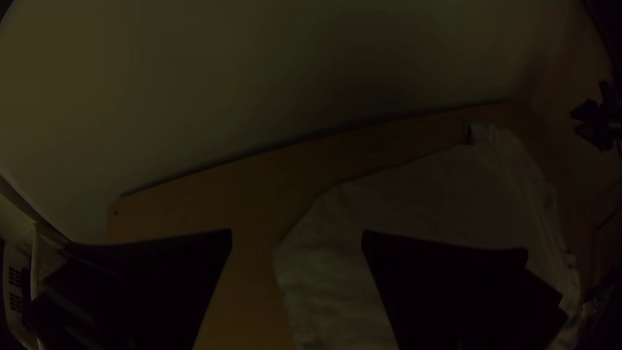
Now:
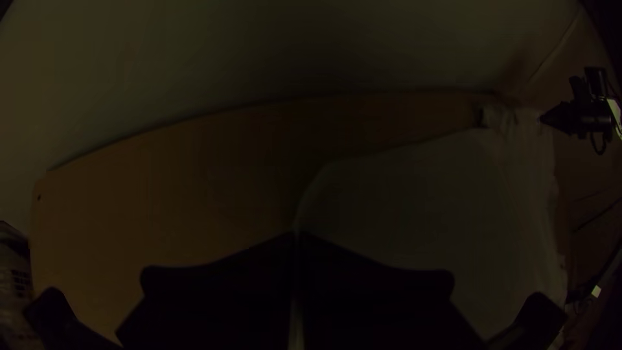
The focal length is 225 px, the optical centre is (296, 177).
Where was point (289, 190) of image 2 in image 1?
[294, 207]
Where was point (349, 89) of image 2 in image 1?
[343, 131]
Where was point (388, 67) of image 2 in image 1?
[371, 108]
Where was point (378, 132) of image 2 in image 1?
[361, 162]
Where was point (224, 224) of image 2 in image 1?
[253, 228]
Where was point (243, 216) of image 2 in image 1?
[265, 223]
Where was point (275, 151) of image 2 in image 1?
[286, 182]
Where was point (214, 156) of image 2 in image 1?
[248, 187]
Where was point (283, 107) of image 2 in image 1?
[292, 151]
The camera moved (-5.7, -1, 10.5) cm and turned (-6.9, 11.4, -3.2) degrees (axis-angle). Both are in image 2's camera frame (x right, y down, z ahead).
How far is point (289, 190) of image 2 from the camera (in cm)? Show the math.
Match in image 1: (294, 207)
Lens distortion: small
Corrected for the turn = (294, 207) rotated by (6.9, -11.4, 3.2) degrees = (248, 179)
Disparity in x = 248 − 289 = -41 px
Pixels from centre = 248 − 296 = -48 px
Depth = (focal length × move right − pixels from centre × move ahead) / disparity = (225 × (-5.7) − (-48) × 10.5) / (-41) = (-1282.5 − (-504)) / (-41) = -778.5 / (-41) = 19.0 cm
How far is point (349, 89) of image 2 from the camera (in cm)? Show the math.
Match in image 1: (343, 131)
Lens distortion: too large to triangulate
Depth ≈ 27.3 cm
